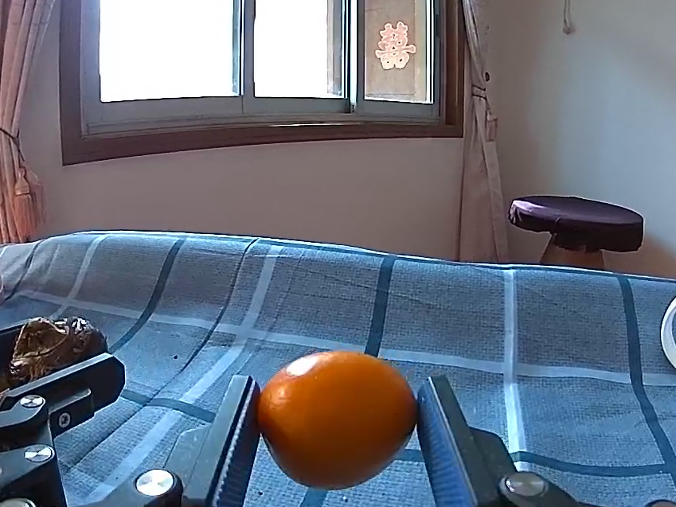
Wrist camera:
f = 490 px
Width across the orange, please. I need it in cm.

Probably around 3.6 centimetres.

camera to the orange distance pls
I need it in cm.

That's 10.5 centimetres.

